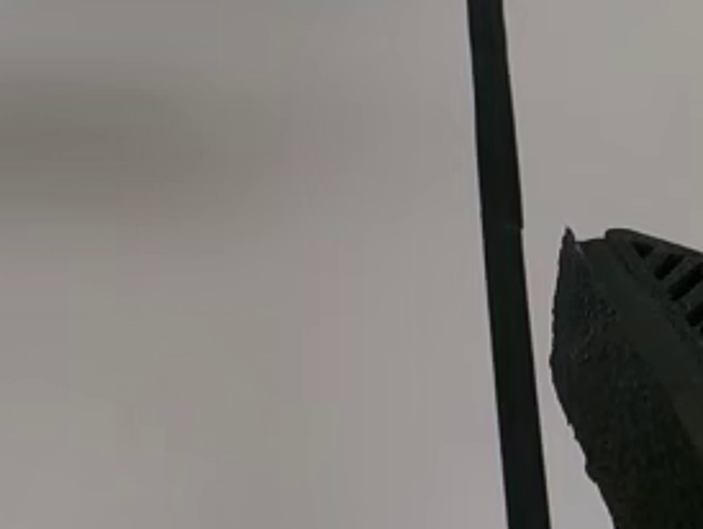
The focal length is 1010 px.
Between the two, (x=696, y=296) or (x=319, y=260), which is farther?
(x=319, y=260)

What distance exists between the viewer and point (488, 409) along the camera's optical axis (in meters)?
0.445

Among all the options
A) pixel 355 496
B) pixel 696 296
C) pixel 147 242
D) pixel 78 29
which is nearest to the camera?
pixel 696 296

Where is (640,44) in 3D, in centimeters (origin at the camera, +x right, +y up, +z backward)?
(14.6, 11.2, -51.7)

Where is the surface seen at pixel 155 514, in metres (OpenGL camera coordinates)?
(-0.081, -0.103, -0.418)

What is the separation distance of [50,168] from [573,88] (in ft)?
0.850

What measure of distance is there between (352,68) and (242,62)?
0.055 meters

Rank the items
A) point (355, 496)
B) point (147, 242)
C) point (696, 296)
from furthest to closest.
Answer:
point (147, 242), point (355, 496), point (696, 296)

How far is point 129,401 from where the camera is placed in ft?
1.425

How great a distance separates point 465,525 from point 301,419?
80 millimetres

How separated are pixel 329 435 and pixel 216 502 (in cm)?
5.5

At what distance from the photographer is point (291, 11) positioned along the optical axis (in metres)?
0.510

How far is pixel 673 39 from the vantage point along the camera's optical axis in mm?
518

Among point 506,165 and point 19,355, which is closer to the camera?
point 19,355

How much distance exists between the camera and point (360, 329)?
1.487 feet

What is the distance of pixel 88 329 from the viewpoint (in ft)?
1.456

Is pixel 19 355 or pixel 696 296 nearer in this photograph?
pixel 696 296

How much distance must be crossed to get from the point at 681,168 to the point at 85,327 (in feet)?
0.950

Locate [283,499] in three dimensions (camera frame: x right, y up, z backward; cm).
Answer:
(-2.9, -9.7, -42.5)

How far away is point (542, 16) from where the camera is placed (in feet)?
1.701

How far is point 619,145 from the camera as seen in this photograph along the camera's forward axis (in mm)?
495

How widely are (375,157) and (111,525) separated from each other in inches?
8.03

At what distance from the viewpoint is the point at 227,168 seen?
0.476 metres
